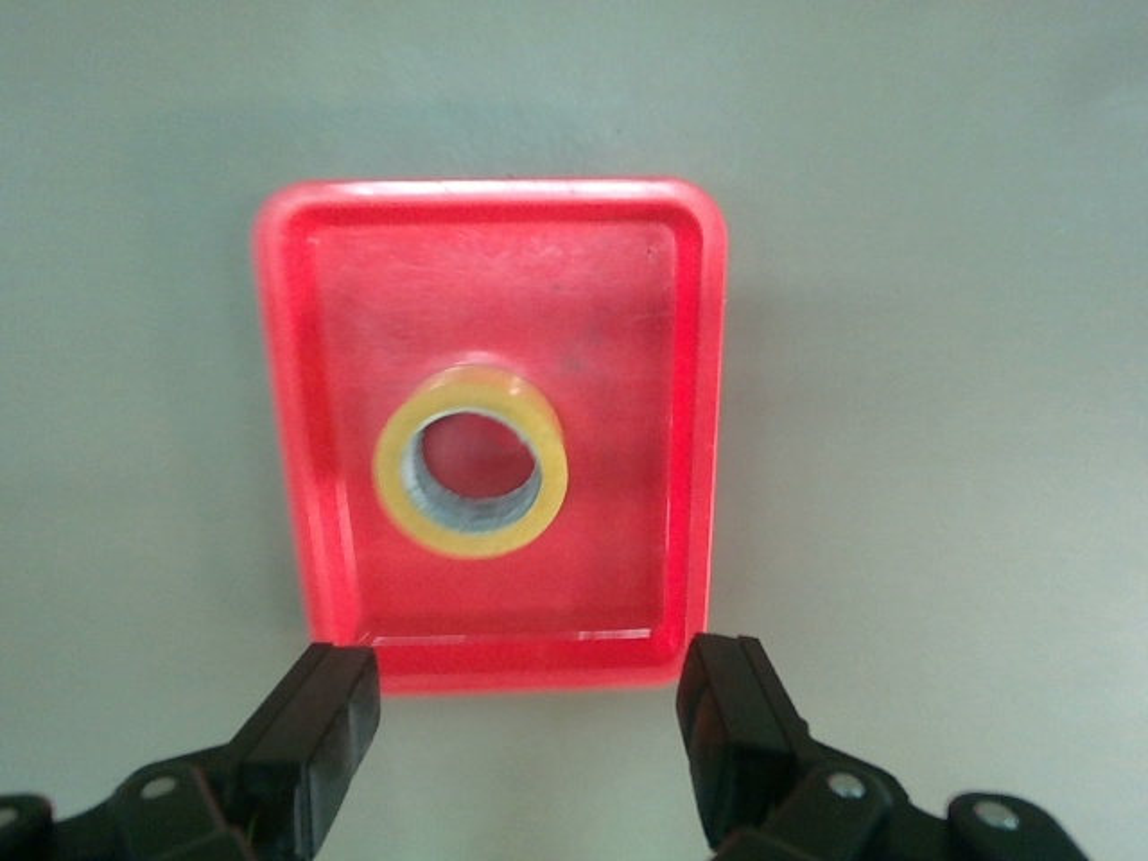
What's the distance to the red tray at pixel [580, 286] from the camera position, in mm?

426 mm

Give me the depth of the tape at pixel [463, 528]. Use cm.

42.9 cm

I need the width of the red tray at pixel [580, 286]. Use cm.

26.6 cm

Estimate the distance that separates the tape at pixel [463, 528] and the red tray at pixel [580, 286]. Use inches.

6.5 in

